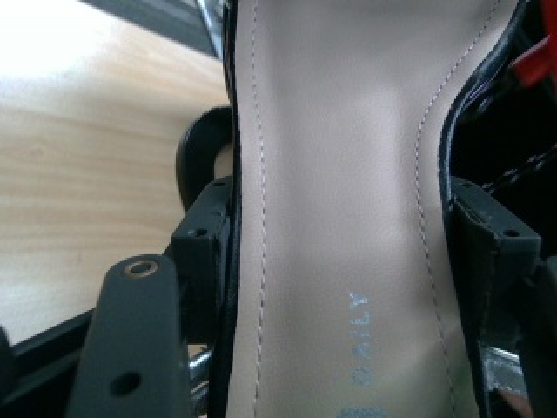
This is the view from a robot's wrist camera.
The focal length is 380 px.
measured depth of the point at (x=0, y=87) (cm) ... 31.3
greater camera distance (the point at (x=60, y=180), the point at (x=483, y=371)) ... point at (x=60, y=180)
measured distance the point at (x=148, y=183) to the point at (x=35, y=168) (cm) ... 8.8
